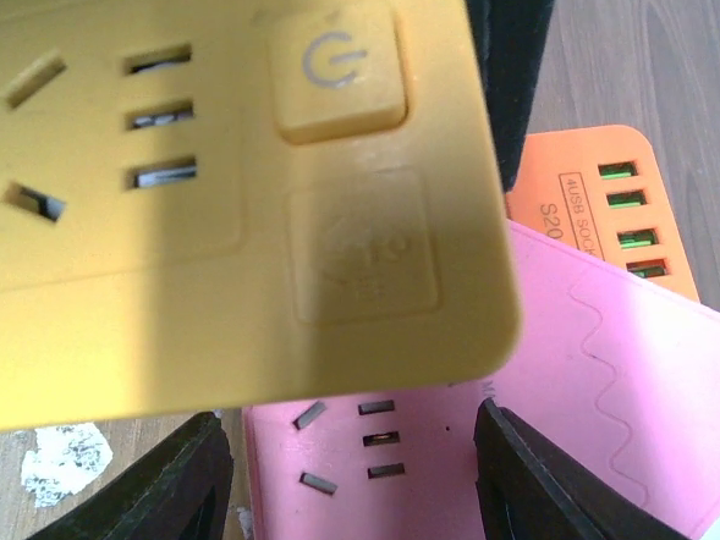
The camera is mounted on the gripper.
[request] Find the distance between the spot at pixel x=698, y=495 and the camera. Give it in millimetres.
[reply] 93 mm.
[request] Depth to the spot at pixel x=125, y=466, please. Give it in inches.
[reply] 4 in.
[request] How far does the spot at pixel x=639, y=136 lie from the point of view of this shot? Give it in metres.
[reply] 0.14 m.
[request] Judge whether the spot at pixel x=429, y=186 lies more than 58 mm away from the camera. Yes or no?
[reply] No.
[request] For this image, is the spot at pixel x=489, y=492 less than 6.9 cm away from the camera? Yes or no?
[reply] No.
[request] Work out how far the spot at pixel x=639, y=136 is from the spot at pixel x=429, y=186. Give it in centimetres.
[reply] 13 cm.
